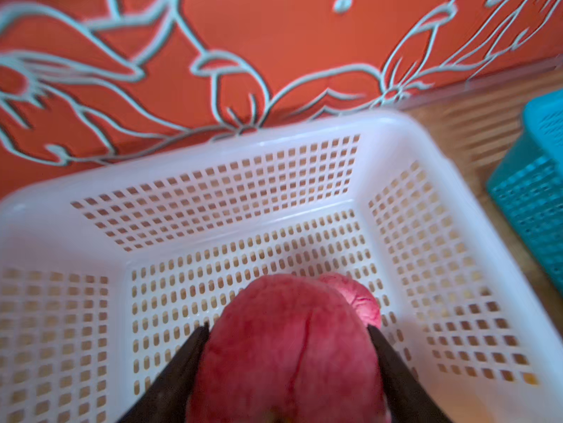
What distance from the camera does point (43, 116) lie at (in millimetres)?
229

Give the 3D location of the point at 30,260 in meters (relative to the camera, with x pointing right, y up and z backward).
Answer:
(-0.189, -0.034, -0.184)

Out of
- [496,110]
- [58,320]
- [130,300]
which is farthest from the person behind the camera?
[496,110]

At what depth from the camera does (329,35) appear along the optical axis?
0.832 ft

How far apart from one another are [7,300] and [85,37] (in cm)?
19.2

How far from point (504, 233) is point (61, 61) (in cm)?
48.4

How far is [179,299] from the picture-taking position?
0.247 m

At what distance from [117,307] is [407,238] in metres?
0.292

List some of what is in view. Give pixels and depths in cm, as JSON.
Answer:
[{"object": "bare apple", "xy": [286, 365], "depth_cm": 7.1}, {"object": "white basket", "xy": [201, 155], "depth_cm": 19.1}]

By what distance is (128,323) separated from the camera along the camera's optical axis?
9.43 inches

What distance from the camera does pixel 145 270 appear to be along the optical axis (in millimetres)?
257

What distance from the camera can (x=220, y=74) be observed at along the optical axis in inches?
9.91

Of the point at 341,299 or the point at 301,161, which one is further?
the point at 301,161

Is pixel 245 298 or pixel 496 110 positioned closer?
pixel 245 298

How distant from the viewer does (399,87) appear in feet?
1.171

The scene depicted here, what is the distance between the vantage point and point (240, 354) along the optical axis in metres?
0.073

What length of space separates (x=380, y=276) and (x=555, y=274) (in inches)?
7.52

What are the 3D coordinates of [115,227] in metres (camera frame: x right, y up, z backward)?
(-0.150, -0.013, -0.220)
